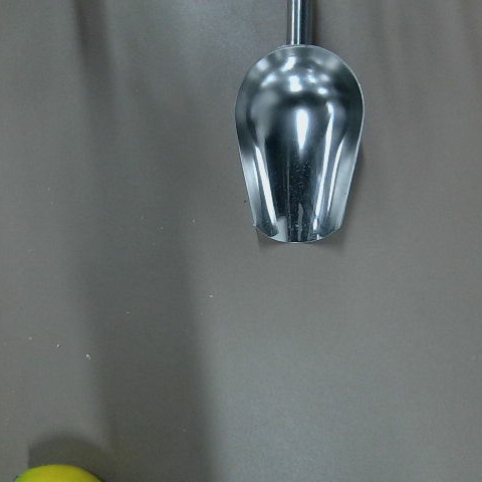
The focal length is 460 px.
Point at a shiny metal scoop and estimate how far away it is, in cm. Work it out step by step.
Position in the image: (298, 105)
Opposite edges: (236, 121), (362, 121)
Span in pixels = 362 − 236 = 126 px
Physical span ≈ 9.4 cm
Distance = focal length × physical span ÷ span in pixels = 460 × 9.4 ÷ 126 = 34.3 cm
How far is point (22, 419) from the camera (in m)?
0.387
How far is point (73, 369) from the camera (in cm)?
38.6
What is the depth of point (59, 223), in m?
0.390
